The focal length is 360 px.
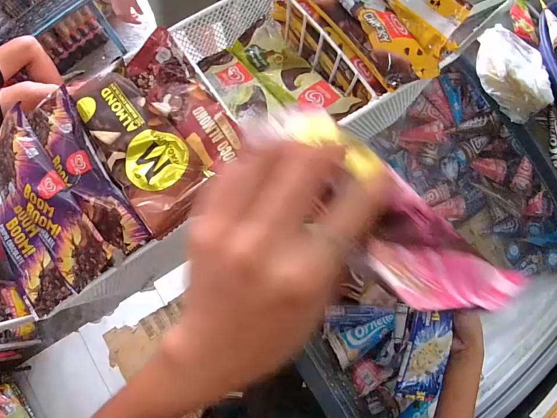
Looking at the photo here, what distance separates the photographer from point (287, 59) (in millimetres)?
394

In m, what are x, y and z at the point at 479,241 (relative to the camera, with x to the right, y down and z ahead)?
(0.476, 0.067, 0.743)

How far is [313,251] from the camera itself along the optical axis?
13.7 cm

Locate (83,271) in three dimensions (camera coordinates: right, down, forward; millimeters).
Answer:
(-152, 49, 248)

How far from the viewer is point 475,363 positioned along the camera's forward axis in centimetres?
36.5

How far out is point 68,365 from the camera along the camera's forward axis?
1231 millimetres

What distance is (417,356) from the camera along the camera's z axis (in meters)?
0.361

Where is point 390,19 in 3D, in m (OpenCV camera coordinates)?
(0.112, -0.178, 0.294)

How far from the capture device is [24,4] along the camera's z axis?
48.18 inches

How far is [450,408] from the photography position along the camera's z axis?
340 millimetres

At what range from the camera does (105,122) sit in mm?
271

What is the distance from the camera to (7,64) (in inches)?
41.87
